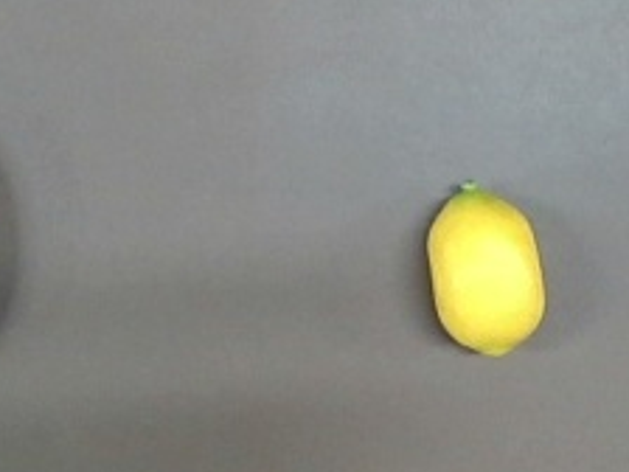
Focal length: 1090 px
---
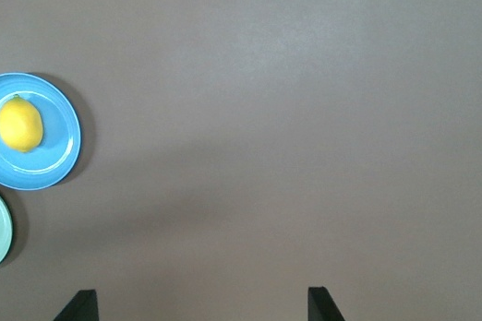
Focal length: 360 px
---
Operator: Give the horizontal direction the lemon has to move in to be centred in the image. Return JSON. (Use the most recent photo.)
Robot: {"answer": "right"}
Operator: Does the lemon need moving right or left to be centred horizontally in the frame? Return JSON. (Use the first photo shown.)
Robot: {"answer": "left"}
